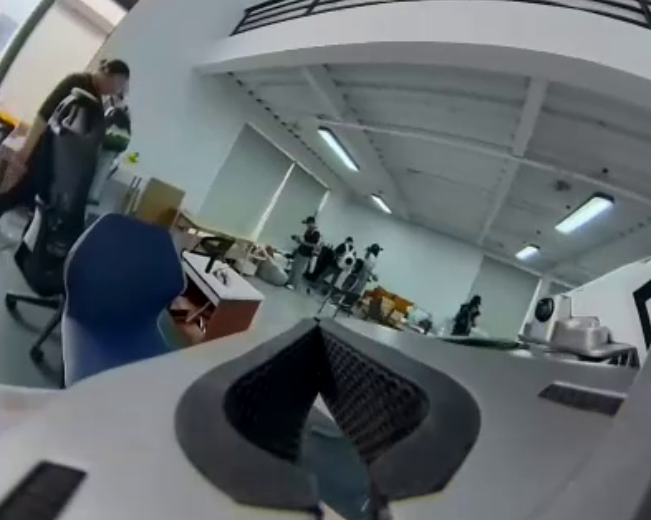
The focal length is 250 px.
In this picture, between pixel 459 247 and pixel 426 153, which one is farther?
pixel 459 247

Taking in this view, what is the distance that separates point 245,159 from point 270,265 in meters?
1.952

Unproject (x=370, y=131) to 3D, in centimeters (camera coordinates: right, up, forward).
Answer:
(59.9, 162.9, 290.2)

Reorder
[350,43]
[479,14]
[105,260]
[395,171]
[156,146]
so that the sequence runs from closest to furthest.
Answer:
1. [105,260]
2. [479,14]
3. [350,43]
4. [156,146]
5. [395,171]

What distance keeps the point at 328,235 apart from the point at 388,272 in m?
1.640

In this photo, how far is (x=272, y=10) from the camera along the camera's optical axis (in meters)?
2.133

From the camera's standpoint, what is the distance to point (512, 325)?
455.5 centimetres

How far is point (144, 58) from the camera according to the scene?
6.449 ft

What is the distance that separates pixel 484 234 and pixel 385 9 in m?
4.091

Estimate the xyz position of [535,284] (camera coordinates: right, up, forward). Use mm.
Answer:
(4247, -700, 4393)

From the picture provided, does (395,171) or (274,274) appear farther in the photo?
(274,274)

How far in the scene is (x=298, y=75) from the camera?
7.383ft

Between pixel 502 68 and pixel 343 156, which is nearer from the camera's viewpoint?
pixel 502 68

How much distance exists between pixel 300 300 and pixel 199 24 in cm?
466.8

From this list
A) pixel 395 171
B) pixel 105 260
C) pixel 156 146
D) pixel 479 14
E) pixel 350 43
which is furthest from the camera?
pixel 395 171

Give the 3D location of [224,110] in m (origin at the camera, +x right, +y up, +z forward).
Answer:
(-1.529, 2.187, 3.101)

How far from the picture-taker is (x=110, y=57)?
168.1 cm

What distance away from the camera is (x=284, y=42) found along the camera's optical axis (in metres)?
1.593

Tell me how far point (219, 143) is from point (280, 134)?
122.7 cm

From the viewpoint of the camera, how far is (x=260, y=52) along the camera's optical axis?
5.664ft

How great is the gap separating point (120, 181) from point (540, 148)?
445.2cm

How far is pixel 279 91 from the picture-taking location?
2817 millimetres

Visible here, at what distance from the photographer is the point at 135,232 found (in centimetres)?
77.4
